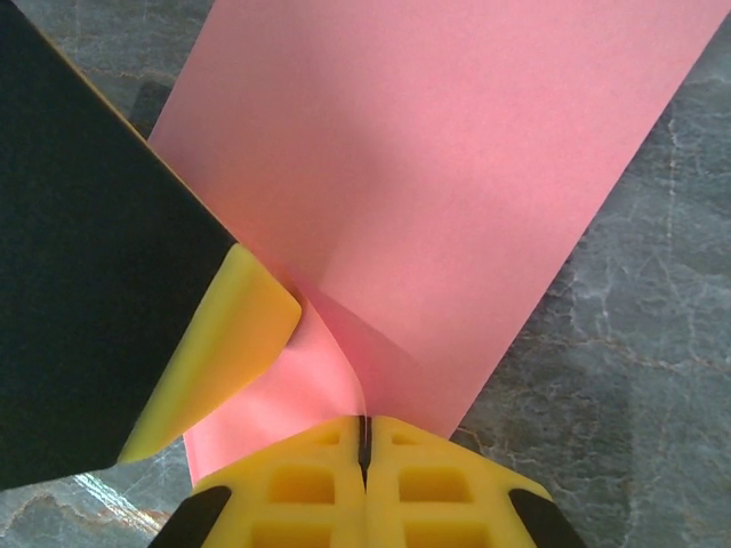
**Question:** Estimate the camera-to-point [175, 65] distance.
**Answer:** It's roughly 0.106 m from the lens.

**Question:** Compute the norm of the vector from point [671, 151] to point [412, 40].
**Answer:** Around 0.053 m, point to point.

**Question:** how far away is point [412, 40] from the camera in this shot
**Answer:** Its depth is about 0.089 m.

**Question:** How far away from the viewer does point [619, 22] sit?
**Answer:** The depth is 0.080 m.

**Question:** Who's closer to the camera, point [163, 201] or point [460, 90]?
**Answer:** point [163, 201]

